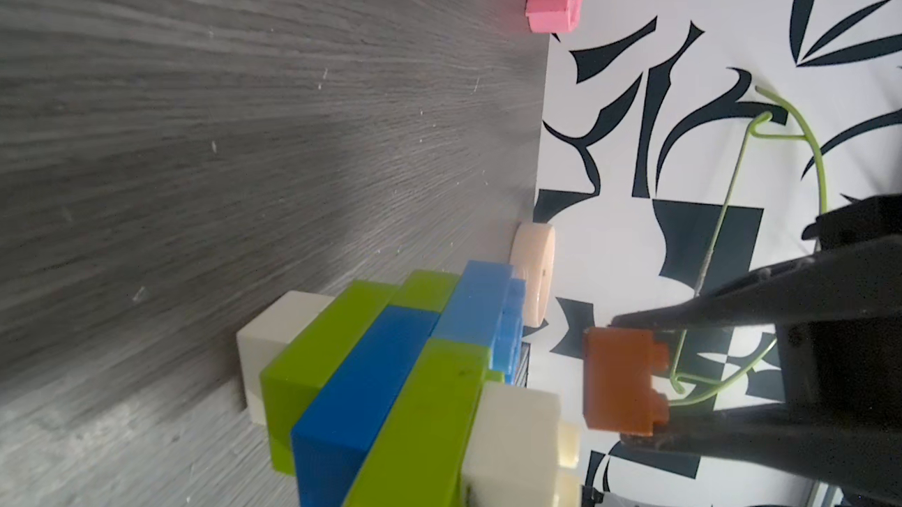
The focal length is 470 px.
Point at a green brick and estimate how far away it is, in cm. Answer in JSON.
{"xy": [319, 349], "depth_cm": 13.2}
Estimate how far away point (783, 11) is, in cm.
55.9
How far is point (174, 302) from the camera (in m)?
0.123
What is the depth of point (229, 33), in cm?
12.6
